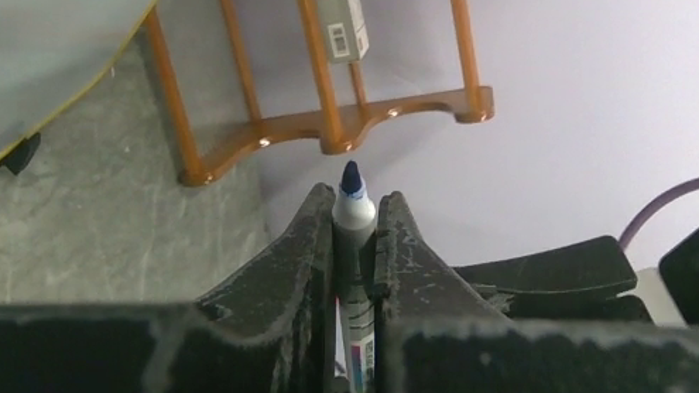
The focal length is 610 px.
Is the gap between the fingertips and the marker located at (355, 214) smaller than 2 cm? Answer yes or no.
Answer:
no
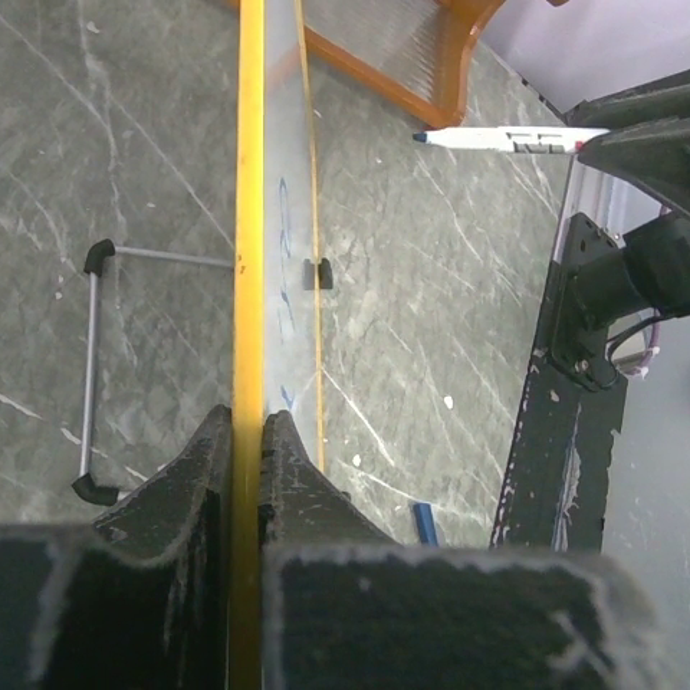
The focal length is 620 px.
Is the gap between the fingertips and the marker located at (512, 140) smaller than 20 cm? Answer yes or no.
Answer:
yes
